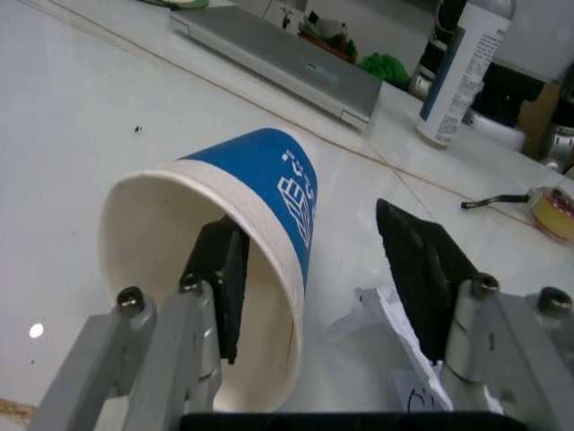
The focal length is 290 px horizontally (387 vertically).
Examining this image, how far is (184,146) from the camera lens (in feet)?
0.84

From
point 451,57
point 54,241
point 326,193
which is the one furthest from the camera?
point 451,57

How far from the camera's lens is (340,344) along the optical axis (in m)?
0.18

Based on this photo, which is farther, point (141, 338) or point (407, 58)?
point (407, 58)

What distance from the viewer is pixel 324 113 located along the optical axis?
385 millimetres

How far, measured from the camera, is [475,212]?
1.087 ft

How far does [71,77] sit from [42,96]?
0.04 meters

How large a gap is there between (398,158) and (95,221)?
0.32 meters

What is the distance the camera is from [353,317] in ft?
0.62

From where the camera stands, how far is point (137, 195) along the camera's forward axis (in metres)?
0.12

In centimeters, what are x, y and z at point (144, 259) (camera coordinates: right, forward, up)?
(-6.3, 13.2, -1.4)

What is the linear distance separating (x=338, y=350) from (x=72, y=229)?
0.17m

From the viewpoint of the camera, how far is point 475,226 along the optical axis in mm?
312

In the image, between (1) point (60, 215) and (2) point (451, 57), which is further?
(2) point (451, 57)

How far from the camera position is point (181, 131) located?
0.884 ft

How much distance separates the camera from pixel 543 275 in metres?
0.29

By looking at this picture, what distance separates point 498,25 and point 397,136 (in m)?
0.14

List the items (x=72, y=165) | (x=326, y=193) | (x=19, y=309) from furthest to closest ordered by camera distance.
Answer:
(x=326, y=193)
(x=72, y=165)
(x=19, y=309)

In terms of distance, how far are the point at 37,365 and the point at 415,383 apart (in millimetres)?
185

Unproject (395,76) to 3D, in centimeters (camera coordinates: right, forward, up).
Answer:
(67.1, 174.0, 63.3)

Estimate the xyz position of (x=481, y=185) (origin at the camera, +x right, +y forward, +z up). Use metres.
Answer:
(0.263, 0.386, 0.032)

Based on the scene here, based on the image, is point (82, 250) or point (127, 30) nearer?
point (82, 250)

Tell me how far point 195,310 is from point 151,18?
46.1cm
